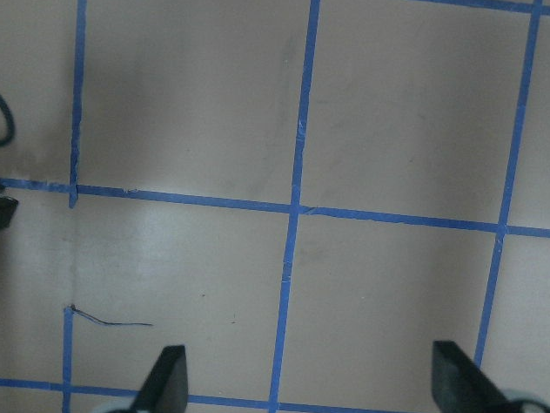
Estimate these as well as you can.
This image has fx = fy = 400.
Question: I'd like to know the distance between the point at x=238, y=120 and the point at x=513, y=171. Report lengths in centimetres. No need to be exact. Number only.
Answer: 31

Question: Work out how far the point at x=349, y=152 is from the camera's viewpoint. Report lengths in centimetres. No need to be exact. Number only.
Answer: 45

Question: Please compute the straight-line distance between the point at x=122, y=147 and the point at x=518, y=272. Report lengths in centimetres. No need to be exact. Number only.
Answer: 47

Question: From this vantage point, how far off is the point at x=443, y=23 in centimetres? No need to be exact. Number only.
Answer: 43

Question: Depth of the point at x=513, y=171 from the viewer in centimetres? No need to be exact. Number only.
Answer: 45

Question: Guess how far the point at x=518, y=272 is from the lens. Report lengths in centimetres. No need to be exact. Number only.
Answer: 47

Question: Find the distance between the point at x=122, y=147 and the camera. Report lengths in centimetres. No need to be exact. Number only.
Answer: 44

